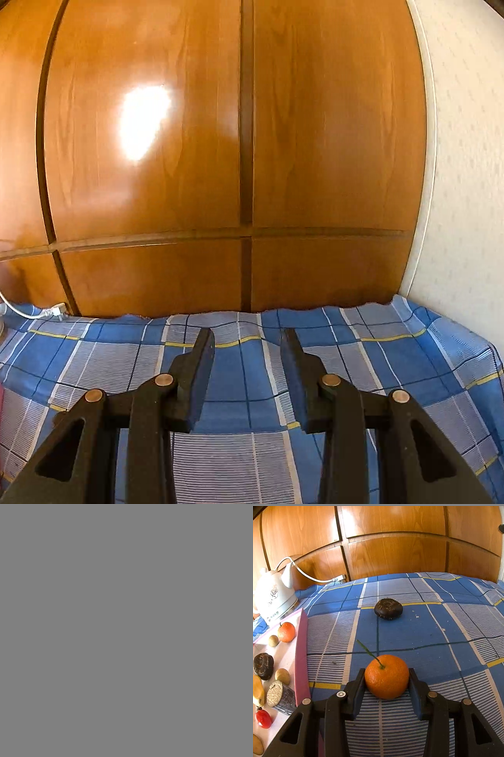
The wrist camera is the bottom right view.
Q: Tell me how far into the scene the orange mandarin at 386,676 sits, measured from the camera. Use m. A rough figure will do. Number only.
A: 0.09
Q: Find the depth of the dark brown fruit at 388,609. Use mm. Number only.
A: 182
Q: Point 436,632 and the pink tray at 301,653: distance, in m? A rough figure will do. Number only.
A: 0.19
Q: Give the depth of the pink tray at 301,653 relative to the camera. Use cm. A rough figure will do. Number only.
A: 13
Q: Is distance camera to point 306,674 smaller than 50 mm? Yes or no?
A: no
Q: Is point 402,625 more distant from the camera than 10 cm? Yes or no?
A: yes
